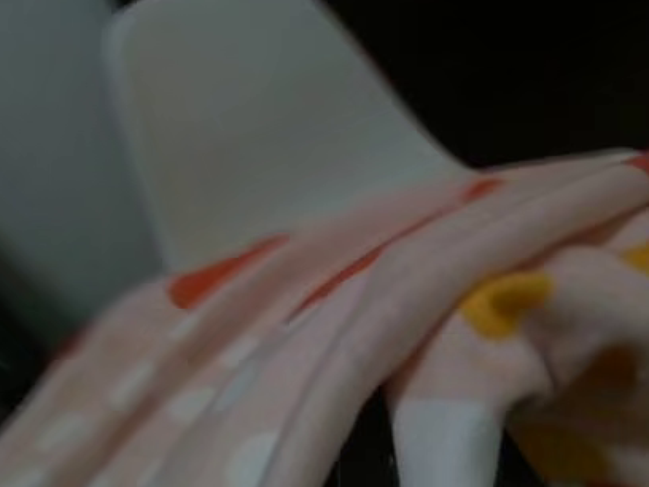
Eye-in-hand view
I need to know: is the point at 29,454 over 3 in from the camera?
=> yes
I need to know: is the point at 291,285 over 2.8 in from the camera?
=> yes
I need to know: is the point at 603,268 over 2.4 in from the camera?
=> yes
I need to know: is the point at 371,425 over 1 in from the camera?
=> yes
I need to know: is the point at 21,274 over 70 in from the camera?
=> no
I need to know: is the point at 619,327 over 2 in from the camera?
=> yes
